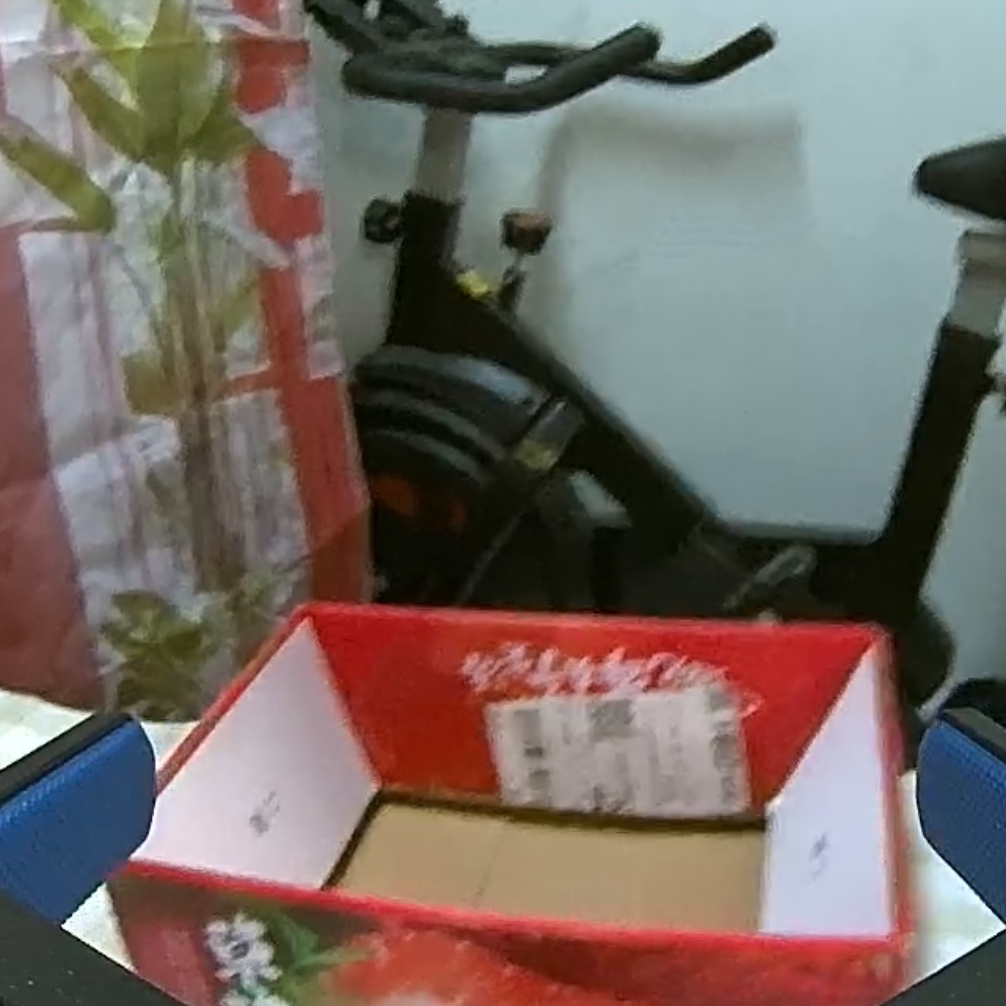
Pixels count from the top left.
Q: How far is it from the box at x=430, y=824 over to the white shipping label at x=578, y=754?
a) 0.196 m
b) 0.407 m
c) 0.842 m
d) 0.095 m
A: d) 0.095 m
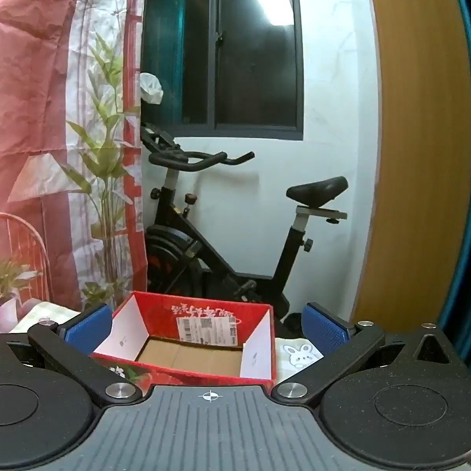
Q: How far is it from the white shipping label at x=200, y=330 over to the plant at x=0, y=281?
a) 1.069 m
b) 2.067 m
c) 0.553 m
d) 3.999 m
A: c) 0.553 m
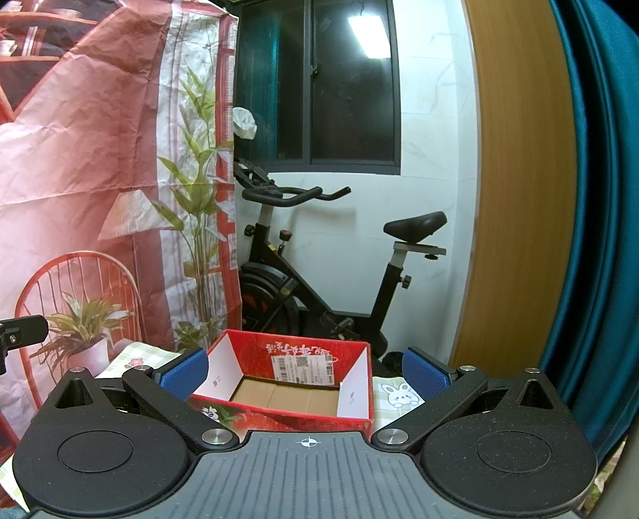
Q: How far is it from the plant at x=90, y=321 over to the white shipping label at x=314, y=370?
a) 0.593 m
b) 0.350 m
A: a) 0.593 m
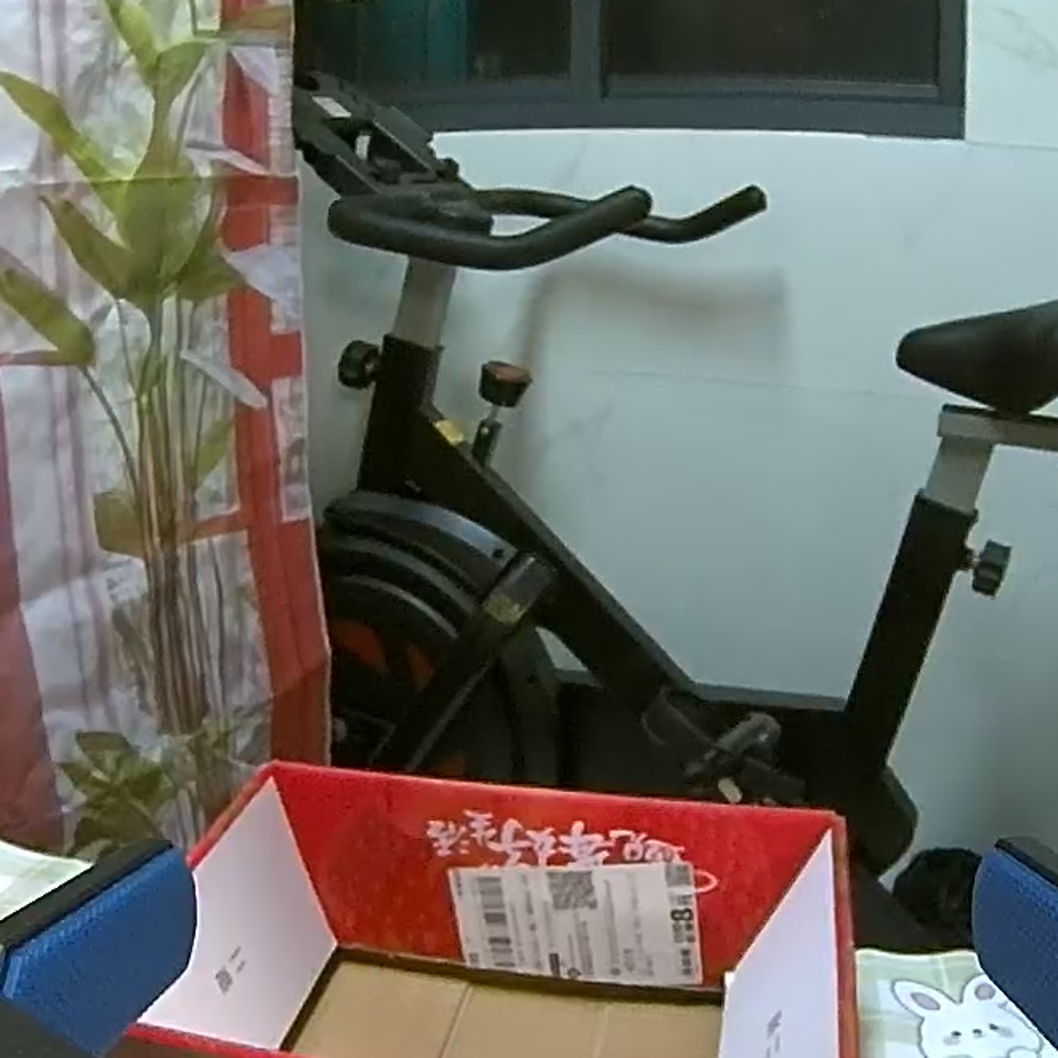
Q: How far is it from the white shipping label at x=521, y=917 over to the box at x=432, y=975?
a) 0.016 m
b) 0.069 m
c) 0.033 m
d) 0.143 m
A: b) 0.069 m
